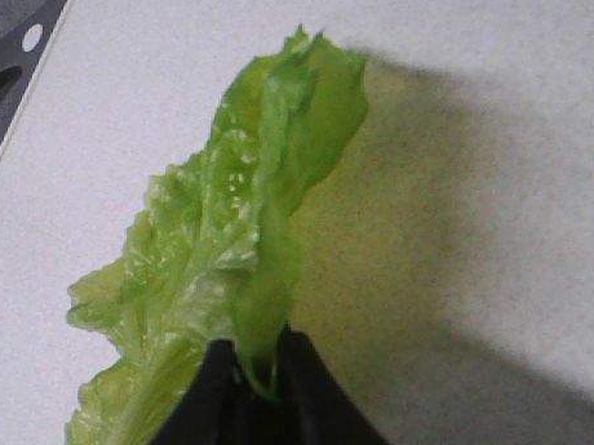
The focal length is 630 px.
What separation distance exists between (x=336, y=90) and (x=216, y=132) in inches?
1.21

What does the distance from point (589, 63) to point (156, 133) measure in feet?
0.455

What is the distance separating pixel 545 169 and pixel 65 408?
0.160m

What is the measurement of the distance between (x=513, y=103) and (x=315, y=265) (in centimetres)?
6.0

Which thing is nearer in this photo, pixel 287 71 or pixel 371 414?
pixel 371 414

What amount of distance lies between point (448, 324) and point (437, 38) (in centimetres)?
7.3

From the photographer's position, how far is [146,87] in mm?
236

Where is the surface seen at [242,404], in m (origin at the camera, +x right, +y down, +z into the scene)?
(-0.010, 0.031, 0.110)

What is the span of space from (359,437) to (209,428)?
20 mm

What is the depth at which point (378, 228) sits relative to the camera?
0.513ft

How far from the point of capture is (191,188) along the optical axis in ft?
0.533

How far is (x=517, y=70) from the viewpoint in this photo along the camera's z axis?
14.9 cm

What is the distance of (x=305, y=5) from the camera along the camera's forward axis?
0.198 m

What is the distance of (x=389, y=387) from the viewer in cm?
14.2

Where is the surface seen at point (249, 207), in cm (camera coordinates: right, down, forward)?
(-1.0, -0.3, 13.8)

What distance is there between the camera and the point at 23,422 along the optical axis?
21.4 cm

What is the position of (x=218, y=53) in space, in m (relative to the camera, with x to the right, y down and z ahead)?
(-0.027, -0.058, 0.217)

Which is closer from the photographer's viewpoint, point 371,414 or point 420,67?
point 371,414

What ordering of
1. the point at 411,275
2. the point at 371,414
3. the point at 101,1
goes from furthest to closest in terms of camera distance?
the point at 101,1, the point at 411,275, the point at 371,414

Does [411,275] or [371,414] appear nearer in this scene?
[371,414]

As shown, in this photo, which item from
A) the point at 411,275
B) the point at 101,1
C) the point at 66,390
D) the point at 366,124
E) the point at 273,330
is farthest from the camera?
the point at 101,1

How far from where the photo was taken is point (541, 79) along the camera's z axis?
14.5 centimetres

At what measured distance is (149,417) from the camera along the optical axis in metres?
0.135
